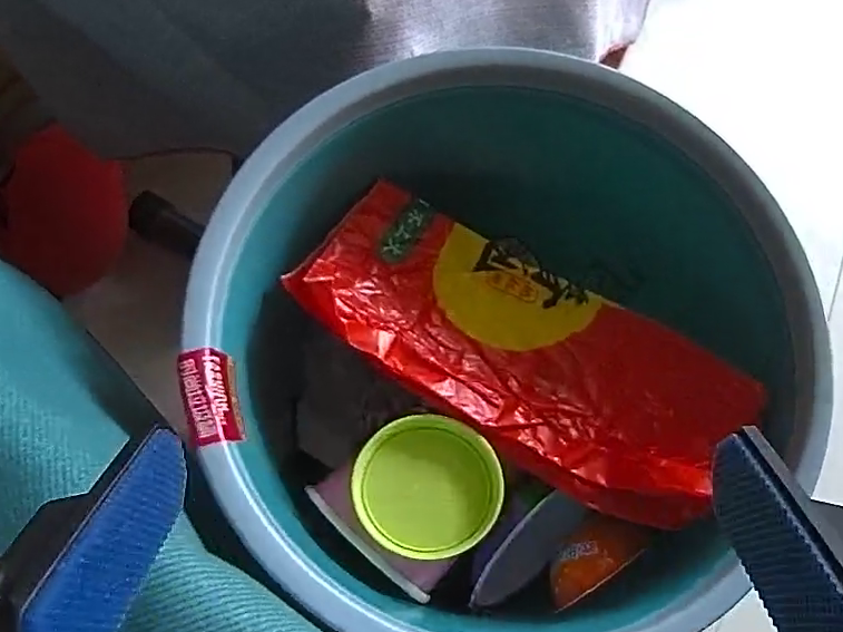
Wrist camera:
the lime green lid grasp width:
0.06 meters.
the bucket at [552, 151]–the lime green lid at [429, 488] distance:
0.16 meters.
